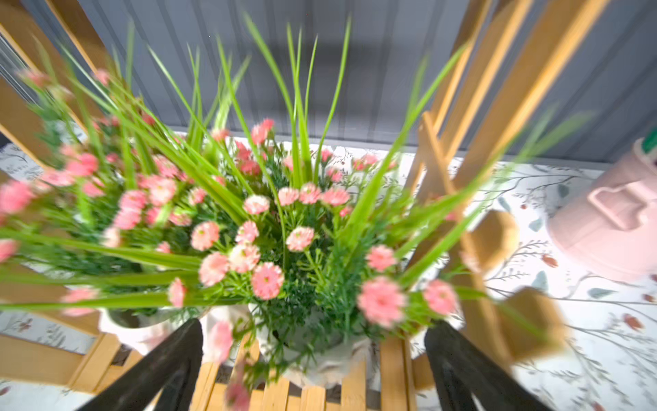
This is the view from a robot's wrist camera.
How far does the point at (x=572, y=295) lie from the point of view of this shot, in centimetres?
25.6 cm

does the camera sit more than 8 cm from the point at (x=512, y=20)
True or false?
True

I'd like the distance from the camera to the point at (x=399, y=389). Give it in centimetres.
18.7 cm

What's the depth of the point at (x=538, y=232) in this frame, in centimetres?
30.9 cm

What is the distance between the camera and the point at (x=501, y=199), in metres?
0.348 m

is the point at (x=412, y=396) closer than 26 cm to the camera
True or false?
True

